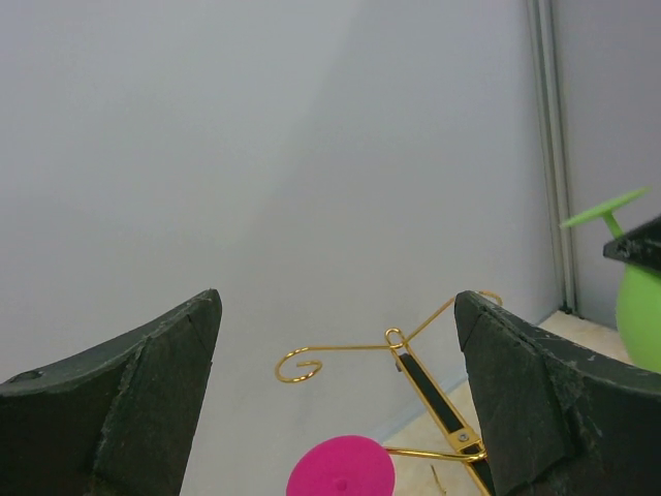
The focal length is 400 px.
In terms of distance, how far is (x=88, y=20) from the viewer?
0.381 metres

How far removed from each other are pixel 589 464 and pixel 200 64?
479 mm

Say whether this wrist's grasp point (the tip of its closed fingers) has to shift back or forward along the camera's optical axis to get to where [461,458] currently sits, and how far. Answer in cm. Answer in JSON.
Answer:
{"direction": "forward", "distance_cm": 12.1}

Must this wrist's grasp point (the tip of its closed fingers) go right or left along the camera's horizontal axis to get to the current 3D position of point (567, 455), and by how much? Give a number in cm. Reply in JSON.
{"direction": "right", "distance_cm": 4.3}

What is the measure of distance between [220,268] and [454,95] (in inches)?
17.10

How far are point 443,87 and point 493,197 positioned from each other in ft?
0.702

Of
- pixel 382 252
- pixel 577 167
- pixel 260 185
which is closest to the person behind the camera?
pixel 260 185

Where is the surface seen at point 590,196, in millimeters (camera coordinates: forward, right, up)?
(723, 460, 93)

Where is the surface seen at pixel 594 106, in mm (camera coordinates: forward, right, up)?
(654, 423, 232)

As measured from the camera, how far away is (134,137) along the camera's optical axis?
42.4cm

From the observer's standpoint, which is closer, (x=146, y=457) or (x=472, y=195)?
(x=146, y=457)

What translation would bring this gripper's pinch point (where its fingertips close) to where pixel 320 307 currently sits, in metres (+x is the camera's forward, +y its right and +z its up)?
(0.429, -0.023, -0.065)

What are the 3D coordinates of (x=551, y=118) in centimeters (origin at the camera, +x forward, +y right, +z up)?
(70.1, 37.7, 22.8)

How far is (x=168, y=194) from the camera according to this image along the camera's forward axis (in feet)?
1.488

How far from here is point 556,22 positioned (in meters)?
0.654

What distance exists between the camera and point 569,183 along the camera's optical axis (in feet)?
2.441

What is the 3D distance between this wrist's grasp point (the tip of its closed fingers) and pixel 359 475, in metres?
0.180

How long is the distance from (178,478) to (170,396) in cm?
2.5

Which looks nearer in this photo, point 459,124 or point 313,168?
point 313,168

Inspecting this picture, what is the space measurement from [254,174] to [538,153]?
0.537 m

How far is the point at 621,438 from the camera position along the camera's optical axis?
0.062 meters

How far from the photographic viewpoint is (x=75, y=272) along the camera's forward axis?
42.5 centimetres

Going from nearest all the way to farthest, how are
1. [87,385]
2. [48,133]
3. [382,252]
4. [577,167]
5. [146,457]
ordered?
[87,385] → [146,457] → [48,133] → [382,252] → [577,167]

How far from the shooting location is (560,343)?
94mm

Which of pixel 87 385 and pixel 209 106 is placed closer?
pixel 87 385

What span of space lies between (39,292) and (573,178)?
2.718 feet

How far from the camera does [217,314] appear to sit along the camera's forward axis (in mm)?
147
